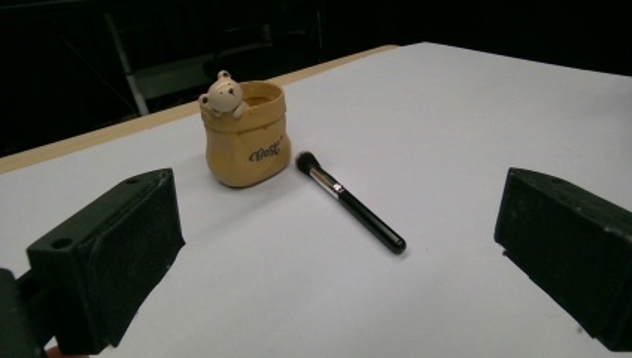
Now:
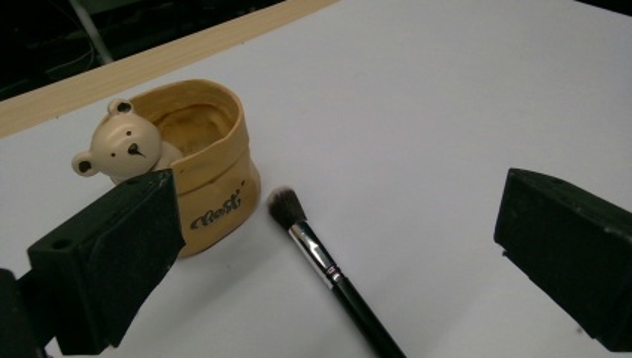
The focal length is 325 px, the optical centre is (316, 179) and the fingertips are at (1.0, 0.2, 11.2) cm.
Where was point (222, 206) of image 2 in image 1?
[269, 148]
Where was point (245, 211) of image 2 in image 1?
[281, 160]
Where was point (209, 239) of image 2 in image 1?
[258, 175]
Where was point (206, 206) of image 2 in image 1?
[259, 144]
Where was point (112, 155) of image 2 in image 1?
[220, 93]
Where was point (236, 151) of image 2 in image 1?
[278, 112]
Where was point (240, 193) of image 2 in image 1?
[279, 144]
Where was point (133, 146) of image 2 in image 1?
[231, 89]
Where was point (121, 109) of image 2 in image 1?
[224, 75]
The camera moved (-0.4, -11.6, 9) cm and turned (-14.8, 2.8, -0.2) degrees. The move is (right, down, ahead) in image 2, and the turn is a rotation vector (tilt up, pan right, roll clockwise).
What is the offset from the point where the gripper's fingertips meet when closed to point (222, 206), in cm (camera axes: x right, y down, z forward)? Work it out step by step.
Match in image 1: (269, 148)
Lens distortion: small
Without the rotation = (269, 148) rotated by (14.8, -2.8, 0.2) degrees = (249, 58)
Shift in y = 58 − 206 = -148 px
Pixels from centre = 58 − 179 = -121 px
Depth = (focal length × move down − pixels from centre × move ahead) / shift = (325 × (-11.6) − (-121) × 9) / (-148) = (-3770 − (-1089)) / (-148) = -2681 / (-148) = 18.1 cm
Right of the camera = (x − centre x) × depth / focal length = (222 − 316) × 18.1 / 325 = -5.2 cm
Down from the camera = (y − centre y) × depth / focal length = (206 − 179) × 18.1 / 325 = 1.5 cm
From the fingertips = (right, down, depth) − fingertips = (-5.2, 1.5, 18.1) − (1.0, 0.2, 11.2) = (-6.2, 1.3, 6.9) cm
Between the fingers? no
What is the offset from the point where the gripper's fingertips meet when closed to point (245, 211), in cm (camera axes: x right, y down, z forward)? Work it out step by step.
Match in image 1: (281, 160)
Lens distortion: small
Without the rotation = (281, 160) rotated by (14.8, -2.8, 0.2) degrees = (263, 72)
Shift in y = 72 − 211 = -139 px
Pixels from centre = 72 − 179 = -107 px
Depth = (focal length × move down − pixels from centre × move ahead) / shift = (325 × (-11.6) − (-107) × 9) / (-139) = (-3770 − (-963)) / (-139) = -2807 / (-139) = 20.2 cm
Right of the camera = (x − centre x) × depth / focal length = (245 − 316) × 20.2 / 325 = -4.4 cm
Down from the camera = (y − centre y) × depth / focal length = (211 − 179) × 20.2 / 325 = 2.0 cm
From the fingertips = (right, down, depth) − fingertips = (-4.4, 2.0, 20.2) − (1.0, 0.2, 11.2) = (-5.4, 1.8, 9.0) cm
Between the fingers? no
